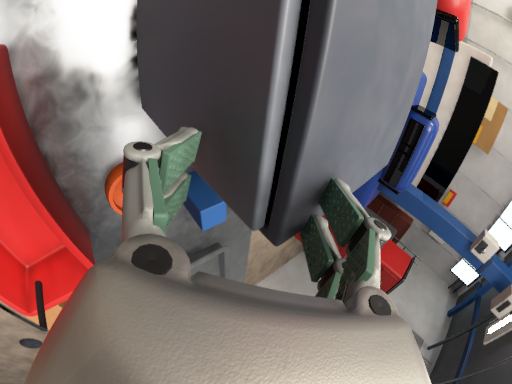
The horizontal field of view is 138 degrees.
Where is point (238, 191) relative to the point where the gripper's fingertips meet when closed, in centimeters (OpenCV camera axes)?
(-1.1, -0.3, 0.4)

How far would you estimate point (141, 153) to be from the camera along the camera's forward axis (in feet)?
0.233

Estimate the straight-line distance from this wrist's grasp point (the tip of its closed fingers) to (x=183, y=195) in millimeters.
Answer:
46

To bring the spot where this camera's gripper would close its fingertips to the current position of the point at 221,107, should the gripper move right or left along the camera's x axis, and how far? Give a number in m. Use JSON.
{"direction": "left", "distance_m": 0.020}

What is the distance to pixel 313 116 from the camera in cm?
8.3

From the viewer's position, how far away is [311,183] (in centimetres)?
11.7

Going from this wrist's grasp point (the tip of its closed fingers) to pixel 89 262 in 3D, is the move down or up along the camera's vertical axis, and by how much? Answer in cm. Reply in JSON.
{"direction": "down", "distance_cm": 11.6}

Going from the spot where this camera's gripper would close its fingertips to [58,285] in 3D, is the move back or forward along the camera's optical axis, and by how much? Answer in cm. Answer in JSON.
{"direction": "forward", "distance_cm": 13.4}

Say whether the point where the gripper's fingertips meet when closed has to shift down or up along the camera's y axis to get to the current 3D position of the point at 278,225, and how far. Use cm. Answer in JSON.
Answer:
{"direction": "down", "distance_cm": 1.8}

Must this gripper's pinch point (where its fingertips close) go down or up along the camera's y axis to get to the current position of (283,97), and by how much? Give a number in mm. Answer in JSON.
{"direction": "up", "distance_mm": 44}

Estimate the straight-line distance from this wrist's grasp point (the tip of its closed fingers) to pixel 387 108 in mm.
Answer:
127

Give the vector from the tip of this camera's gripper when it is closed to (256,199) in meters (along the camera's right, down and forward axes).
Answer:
(0.001, 0.002, -0.008)

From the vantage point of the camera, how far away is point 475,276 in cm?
330.5

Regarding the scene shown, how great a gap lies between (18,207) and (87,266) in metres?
0.192

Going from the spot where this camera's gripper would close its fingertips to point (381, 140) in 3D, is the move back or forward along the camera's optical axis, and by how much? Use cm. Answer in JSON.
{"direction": "forward", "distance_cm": 4.2}

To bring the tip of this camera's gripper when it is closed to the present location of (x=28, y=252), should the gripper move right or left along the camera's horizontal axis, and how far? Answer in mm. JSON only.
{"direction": "left", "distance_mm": 499}

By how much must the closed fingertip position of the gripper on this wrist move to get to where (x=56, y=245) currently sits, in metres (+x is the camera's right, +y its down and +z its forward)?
(-0.439, 0.115, 0.183)

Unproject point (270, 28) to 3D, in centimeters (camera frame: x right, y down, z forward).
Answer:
(0.6, -6.4, 6.7)

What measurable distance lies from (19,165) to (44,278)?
303 millimetres
